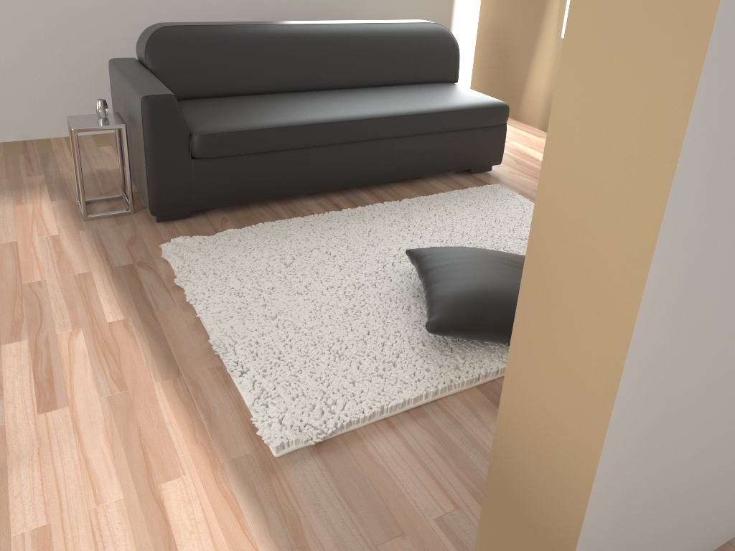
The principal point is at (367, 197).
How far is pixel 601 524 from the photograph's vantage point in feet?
3.97

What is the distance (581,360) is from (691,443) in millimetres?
386

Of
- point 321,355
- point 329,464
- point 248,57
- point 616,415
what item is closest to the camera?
point 616,415

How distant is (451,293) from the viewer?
228 cm

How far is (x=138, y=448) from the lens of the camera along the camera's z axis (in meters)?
1.78

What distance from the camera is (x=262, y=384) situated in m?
2.01

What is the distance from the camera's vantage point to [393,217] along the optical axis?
3.27 m

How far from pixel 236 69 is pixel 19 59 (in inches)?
58.3

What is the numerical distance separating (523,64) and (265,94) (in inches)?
95.9

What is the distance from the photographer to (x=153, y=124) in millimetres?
2883

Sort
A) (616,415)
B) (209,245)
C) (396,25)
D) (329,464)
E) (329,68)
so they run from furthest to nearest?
1. (396,25)
2. (329,68)
3. (209,245)
4. (329,464)
5. (616,415)

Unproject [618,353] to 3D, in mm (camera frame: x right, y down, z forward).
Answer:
(412, 256, 1037)

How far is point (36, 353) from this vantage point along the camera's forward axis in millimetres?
2142

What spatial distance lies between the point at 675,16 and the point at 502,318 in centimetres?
151

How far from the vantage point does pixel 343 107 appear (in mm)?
3509

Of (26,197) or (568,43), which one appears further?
(26,197)

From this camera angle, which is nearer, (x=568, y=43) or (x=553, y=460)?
(x=568, y=43)

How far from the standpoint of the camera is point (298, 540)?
1544mm

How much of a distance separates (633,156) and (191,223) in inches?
99.8

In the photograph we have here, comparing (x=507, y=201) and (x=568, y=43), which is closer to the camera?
(x=568, y=43)

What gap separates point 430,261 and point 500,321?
0.41 metres

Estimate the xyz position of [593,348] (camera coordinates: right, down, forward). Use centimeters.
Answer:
(39, 26, 108)

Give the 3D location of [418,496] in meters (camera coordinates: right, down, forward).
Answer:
(0.13, 0.80, 1.69)
